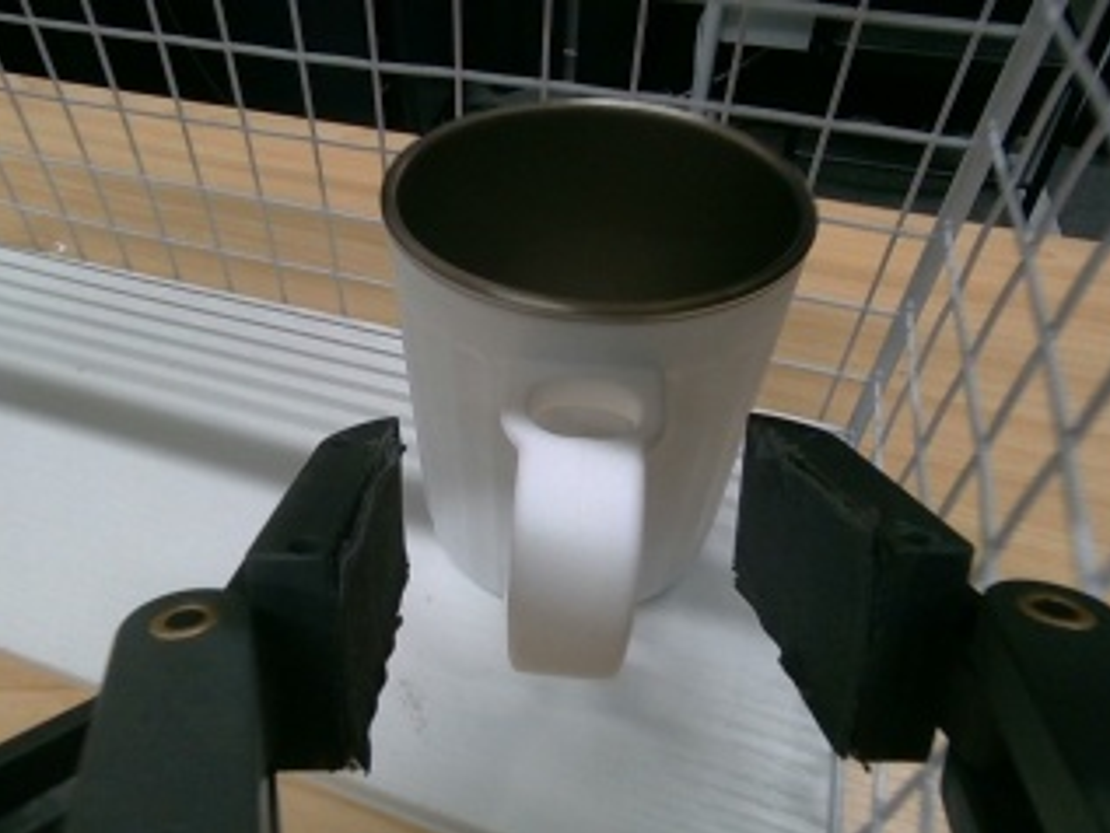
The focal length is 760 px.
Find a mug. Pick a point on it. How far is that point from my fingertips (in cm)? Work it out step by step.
Where the fingertips would meet: pixel (570, 463), depth ≈ 11.2 cm
Mug: pixel (600, 225), depth ≈ 20.1 cm
Ahead = object depth - fingertip depth = 20.1 - 11.2 = 8.9 cm
Right of the fingertips ≈ 1.5 cm
Down from the fingertips ≈ -5.8 cm
Distance = √(ahead² + right² + down²) = √(8.9² + 1.5² + (-5.8)²) = 10.7 cm
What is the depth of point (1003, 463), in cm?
26.1
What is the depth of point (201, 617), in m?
0.065
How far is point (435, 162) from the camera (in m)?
0.175
